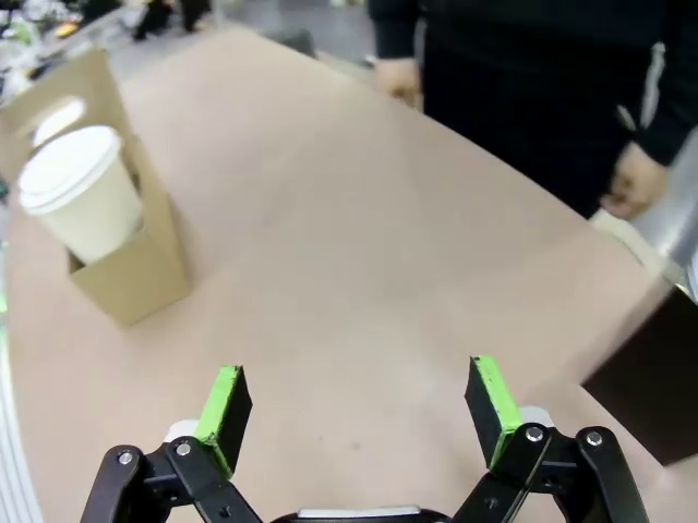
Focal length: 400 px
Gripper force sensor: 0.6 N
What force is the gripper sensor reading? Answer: 0.6 N
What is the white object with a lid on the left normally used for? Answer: Holding a drink
How much distance separates the camera from the carrier at (x=125, y=274) in centimetres? Answer: It's 30.3 centimetres away.
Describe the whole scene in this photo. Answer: A two-fingered black gripper with bright green on its fingers is held over a mostly empty, pale tan table. On the left, a white lidded cup sits in a brown cardboard holder, and a dark box-like object is at the right edge. A person in dark clothing stands on the far side of the table.
Work out how far the surface at (x=236, y=118) is from the camera's viewpoint. Use centimetres. Answer: I'd estimate 53.6 centimetres.
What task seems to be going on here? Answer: Probably handling a cup and its carrier
